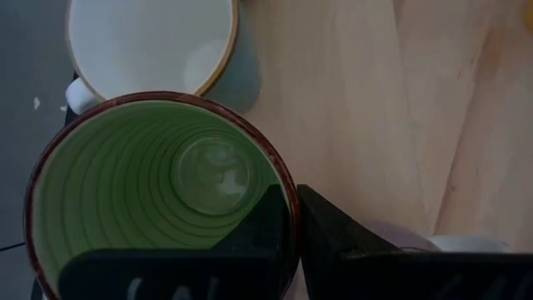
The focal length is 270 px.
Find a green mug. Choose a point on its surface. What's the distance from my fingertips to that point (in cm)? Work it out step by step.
Where the fingertips would meet: at (293, 199), depth ≈ 11.0 cm
Green mug: at (156, 172), depth ≈ 15.6 cm
Ahead = object depth − fingertip depth = 15.6 − 11.0 = 4.6 cm
Right of the fingertips ≈ -7.5 cm
Down from the fingertips ≈ -0.8 cm
Straight-line distance = √(ahead² + right² + down²) = √(4.6² + (-7.5)² + (-0.8)²) = 8.8 cm
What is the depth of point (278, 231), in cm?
6.8
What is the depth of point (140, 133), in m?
0.128
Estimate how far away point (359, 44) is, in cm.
22.5
